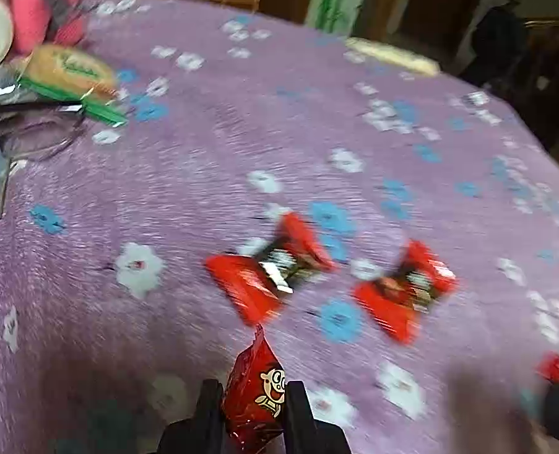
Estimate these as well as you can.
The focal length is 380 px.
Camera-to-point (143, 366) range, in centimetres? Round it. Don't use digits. thirteen centimetres
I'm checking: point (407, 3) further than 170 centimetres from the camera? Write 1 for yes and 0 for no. 1
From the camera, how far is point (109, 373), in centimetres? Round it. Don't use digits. thirteen centimetres
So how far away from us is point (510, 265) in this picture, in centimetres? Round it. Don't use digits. twenty-six centimetres
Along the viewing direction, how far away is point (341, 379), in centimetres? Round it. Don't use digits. fifteen centimetres
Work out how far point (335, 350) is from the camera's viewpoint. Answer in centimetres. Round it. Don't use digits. sixteen centimetres
